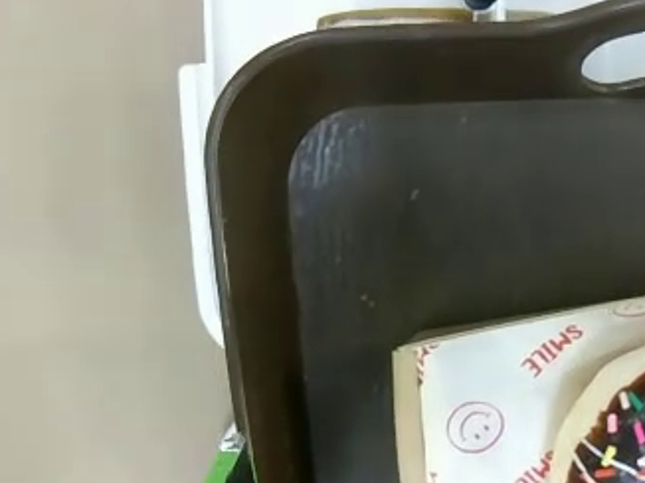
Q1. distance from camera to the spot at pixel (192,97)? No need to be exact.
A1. It's 16 inches away.

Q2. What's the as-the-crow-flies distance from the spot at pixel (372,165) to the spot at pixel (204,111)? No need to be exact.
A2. About 10 inches apart.

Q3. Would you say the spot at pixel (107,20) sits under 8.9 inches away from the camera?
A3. Nope.

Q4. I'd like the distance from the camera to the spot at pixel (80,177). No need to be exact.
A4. Approximately 17 inches.

